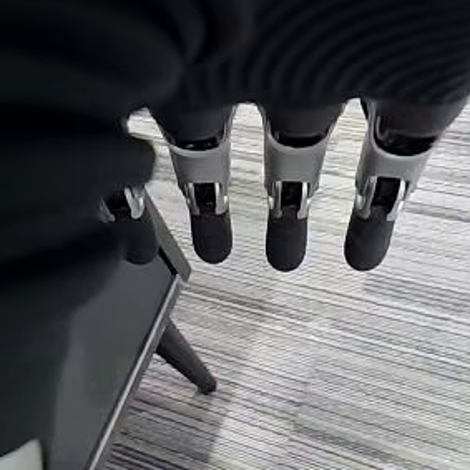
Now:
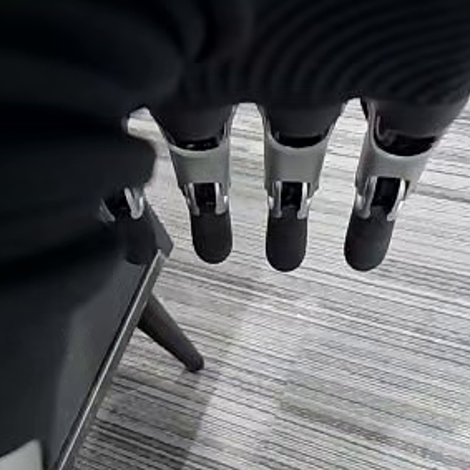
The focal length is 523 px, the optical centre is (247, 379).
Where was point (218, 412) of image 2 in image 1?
[231, 434]
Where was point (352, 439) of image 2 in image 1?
[368, 461]
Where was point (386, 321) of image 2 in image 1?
[400, 342]
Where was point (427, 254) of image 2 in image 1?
[440, 275]
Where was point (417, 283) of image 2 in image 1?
[431, 304]
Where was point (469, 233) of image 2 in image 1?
out of view
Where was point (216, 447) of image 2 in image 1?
out of view
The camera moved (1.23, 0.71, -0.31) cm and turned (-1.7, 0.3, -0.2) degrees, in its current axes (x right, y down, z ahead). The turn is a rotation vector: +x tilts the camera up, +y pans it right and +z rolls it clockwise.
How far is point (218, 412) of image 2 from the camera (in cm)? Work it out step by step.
Same point in image 1: (231, 434)
Lens distortion: small
Without the rotation = (231, 434) rotated by (1.7, -0.3, 0.2) degrees = (228, 418)
Disparity in x = 228 - 218 = 10 px
Pixels from centre = 228 - 247 = -19 px
Depth = (focal length * move right - pixels from centre * move ahead) / disparity = (523 * 1.23 - (-19) * (-0.31)) / 10 = (643.29 - 5.89) / 10 = 637.4 / 10 = 63.7 cm
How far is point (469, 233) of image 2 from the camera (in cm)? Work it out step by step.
Same point in image 1: out of view, so can't triangulate
Depth ≈ 66.1 cm
